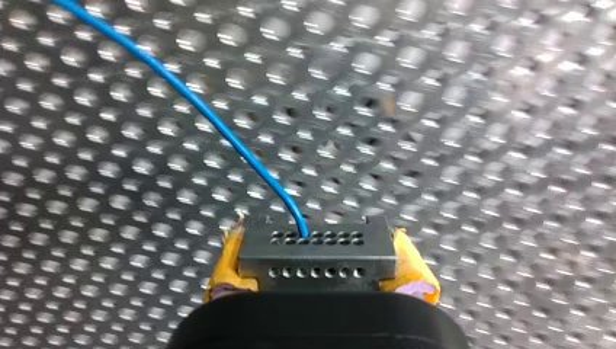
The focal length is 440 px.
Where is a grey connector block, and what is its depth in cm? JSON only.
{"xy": [343, 259], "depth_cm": 11.6}
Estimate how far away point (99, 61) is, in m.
0.214
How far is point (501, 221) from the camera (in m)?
0.227
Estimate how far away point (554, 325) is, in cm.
25.2
